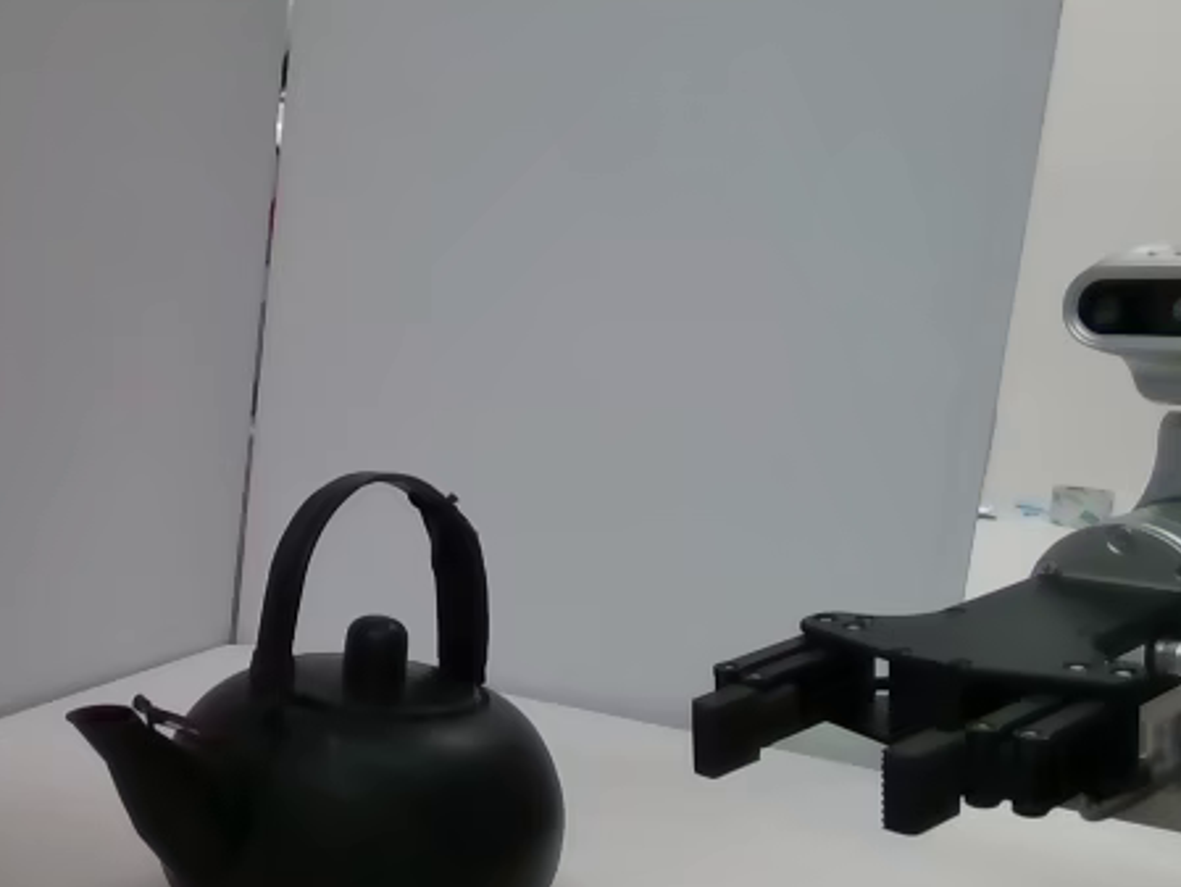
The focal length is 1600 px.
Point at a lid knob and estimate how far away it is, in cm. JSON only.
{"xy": [374, 646], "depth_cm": 51.4}
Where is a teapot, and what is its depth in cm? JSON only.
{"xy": [353, 811], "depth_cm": 47.4}
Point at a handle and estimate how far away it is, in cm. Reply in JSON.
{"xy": [458, 559], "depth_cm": 54.1}
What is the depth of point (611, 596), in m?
0.865
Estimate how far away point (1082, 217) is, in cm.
279.0
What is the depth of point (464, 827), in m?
0.486
